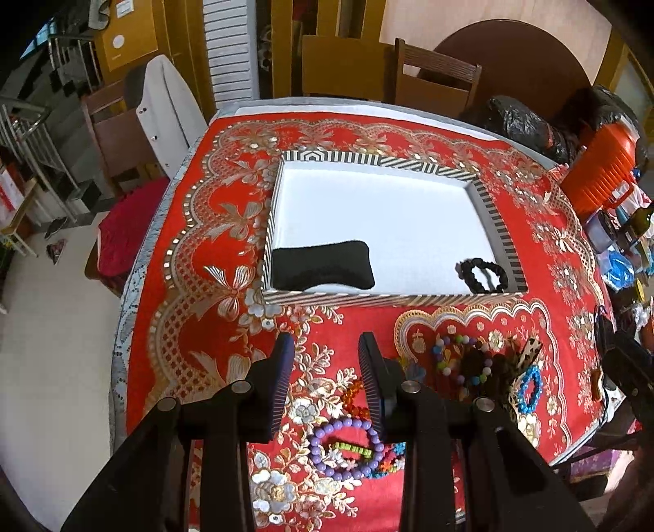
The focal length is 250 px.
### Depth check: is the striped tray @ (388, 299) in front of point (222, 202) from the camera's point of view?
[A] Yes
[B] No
[A]

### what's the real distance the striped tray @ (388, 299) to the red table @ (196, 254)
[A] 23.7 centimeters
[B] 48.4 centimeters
[A]

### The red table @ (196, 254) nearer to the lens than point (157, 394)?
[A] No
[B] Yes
[A]

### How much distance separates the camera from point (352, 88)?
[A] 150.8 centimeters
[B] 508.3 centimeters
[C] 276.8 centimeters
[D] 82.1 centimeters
[D]

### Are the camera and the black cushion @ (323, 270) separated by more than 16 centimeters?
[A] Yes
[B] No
[A]

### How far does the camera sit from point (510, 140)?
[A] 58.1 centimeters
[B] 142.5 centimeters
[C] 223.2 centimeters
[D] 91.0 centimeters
[A]

